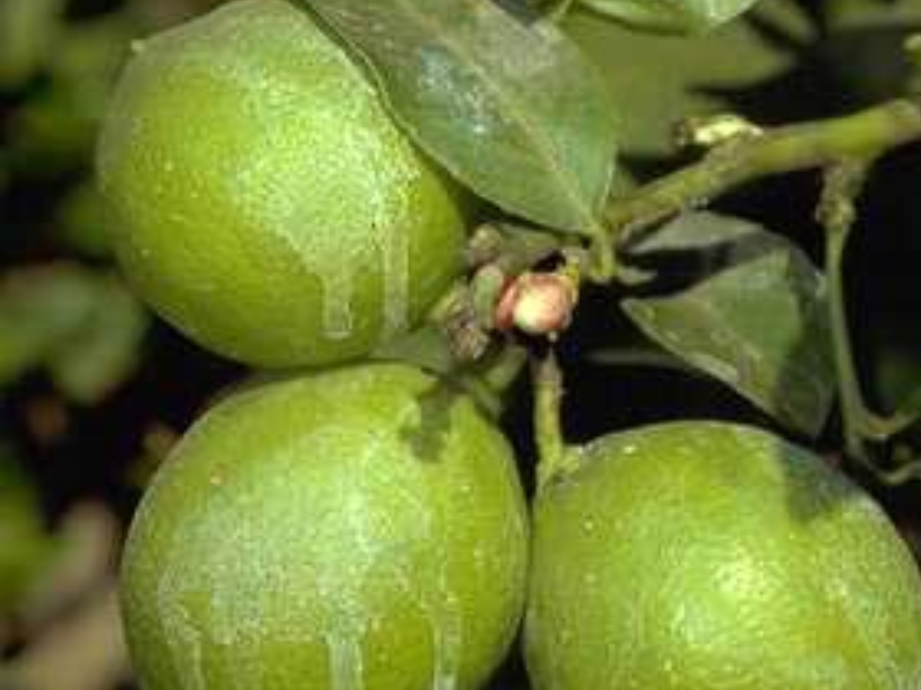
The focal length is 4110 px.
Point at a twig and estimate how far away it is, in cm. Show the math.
Location: (837, 307)
Endpoints: (837, 165), (856, 458)
Size in the image = sqrt((856 - 837)**2 + (458 - 165)**2) = 294 px
Physical size ~ 4.5 cm
Distance = focal length * physical size / size in the image = 4110 * 4.5 / 294 = 62.9 cm
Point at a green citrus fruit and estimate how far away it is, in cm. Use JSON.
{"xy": [728, 629], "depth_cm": 58.9}
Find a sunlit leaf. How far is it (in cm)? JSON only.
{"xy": [445, 44], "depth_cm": 60.3}
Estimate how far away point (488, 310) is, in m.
0.603
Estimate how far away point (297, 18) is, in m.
0.613
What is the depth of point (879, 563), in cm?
60.1
